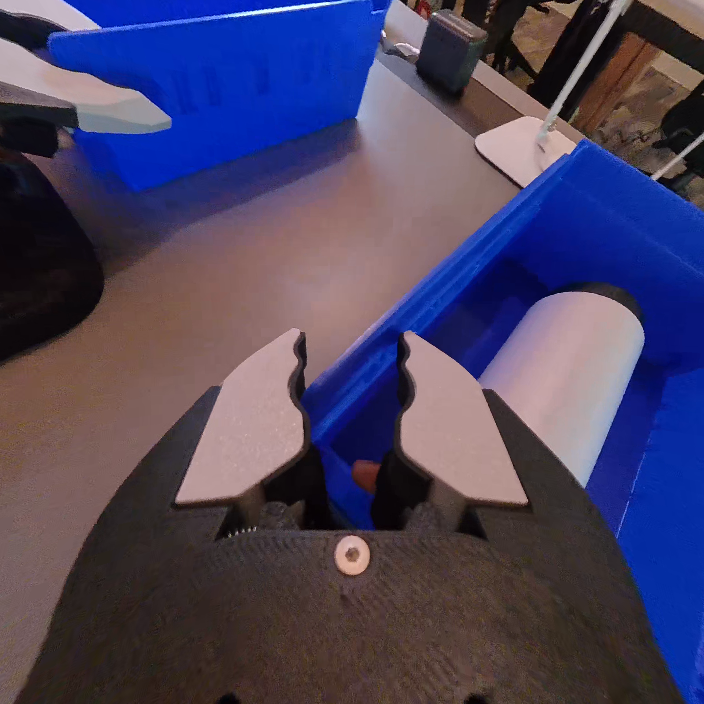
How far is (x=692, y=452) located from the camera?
20.1 cm

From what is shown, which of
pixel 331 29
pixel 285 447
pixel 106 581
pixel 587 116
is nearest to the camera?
pixel 106 581

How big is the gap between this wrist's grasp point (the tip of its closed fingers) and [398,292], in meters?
0.126

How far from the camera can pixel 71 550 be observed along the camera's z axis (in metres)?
0.147

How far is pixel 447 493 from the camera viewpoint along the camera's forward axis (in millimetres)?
64

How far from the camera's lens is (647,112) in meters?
2.326

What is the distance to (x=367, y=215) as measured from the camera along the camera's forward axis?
0.288m

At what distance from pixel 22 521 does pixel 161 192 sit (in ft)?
0.804

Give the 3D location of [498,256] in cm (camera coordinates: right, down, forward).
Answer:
(13.5, -8.8, 27.3)

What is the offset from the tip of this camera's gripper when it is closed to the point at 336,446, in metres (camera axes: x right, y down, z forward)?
(-0.009, 0.069, 0.046)

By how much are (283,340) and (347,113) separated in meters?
0.348

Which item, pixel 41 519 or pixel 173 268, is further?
pixel 173 268

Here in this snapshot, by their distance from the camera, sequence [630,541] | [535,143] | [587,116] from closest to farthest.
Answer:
[630,541]
[535,143]
[587,116]

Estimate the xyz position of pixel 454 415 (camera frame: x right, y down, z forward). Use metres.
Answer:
(0.029, 0.018, 0.083)

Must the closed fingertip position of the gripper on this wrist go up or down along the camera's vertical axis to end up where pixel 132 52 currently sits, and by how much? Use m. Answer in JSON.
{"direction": "up", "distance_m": 0.173}

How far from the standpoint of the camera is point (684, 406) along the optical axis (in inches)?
9.06

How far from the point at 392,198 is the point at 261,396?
11.24 inches

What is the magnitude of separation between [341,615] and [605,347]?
0.671ft

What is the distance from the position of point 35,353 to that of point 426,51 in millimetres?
559

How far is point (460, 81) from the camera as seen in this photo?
0.412m

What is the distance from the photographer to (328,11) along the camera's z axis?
23.5cm

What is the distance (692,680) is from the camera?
0.132 meters

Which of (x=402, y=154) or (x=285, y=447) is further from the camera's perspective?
(x=402, y=154)

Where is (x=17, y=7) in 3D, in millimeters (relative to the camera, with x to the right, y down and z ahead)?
(-174, -179, 153)

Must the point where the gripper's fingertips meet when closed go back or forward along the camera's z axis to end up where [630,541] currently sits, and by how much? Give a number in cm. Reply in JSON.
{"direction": "forward", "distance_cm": 4.6}

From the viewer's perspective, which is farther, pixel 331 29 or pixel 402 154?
pixel 402 154

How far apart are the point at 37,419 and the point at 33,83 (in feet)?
0.579
